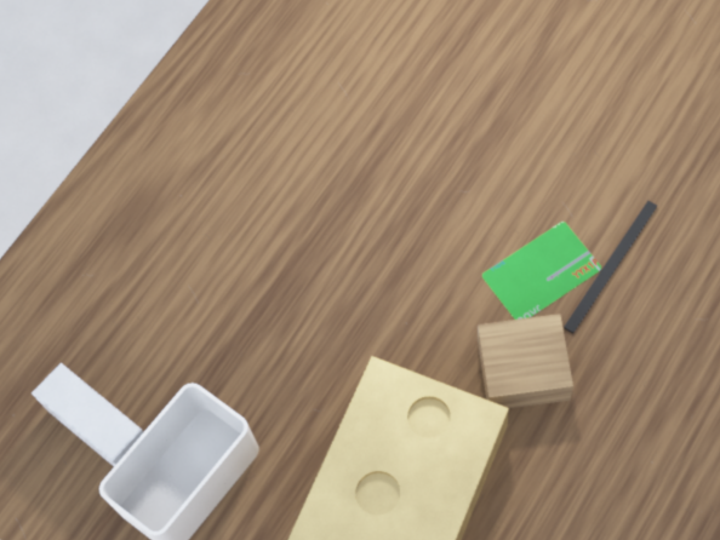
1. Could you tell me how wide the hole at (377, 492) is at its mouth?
~0.03m
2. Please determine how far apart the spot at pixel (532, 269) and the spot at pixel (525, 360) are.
~0.10m
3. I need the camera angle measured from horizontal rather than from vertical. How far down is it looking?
~66°
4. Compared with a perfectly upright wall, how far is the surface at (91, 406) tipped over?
~90°
